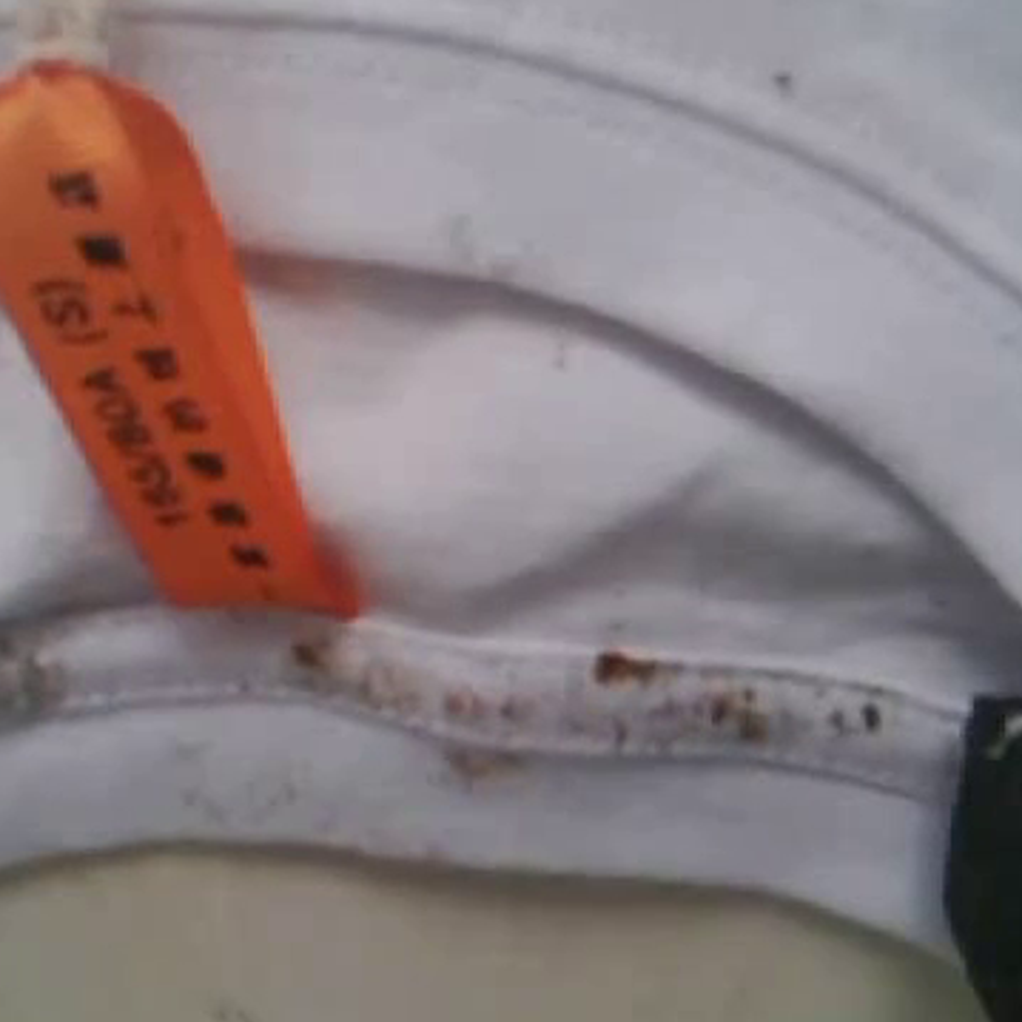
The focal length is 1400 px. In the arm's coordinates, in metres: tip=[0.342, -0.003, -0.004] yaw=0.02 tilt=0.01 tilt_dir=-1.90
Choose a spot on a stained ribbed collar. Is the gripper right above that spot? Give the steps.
Stained ribbed collar: pixel (434, 715)
Spot straight below the gripper: (417, 728)
Offset right in the picture ≈ 0.001 m
Offset up in the picture ≈ 0.002 m
Picture right, in the arm's axes = (cos(yaw), sin(yaw)) = (cos(0.02), sin(0.02)) = (1.000, 0.020)
Picture up, in the arm's axes = (-sin(yaw), cos(yaw)) = (-0.020, 1.000)
Move = offset right × picture right + offset up × picture up = 0.001 × (1.000, 0.020) + 0.002 × (-0.020, 1.000) = (0.001, 0.002) m
Target = tip + move = (0.342, -0.003) + (0.001, 0.002) = (0.343, -0.001) m
Length of the move = √(0.001² + 0.002²) = 0.002 m
Lined up (within 0.02 m)? 0.002 < 0.02, so yes
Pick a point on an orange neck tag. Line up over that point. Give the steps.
Orange neck tag: pixel (135, 348)
Spot straight below the gripper: (417, 728)
Offset right in the picture ≈ -0.022 m
Offset up in the picture ≈ 0.040 m
Picture right, in the arm's axes = (cos(yaw), sin(yaw)) = (cos(0.02), sin(0.02)) = (1.000, 0.020)
Picture up, in the arm's axes = (-sin(yaw), cos(yaw)) = (-0.020, 1.000)
Move = offset right × picture right + offset up × picture up = -0.022 × (1.000, 0.020) + 0.040 × (-0.020, 1.000) = (-0.023, 0.040) m
Target = tip + move = (0.342, -0.003) + (-0.023, 0.040) = (0.319, 0.037) m
Length of the move = √((-0.023)² + 0.040²) = 0.046 m
Already lined up (within 0.02 m)? 0.046 ≥ 0.02, so no
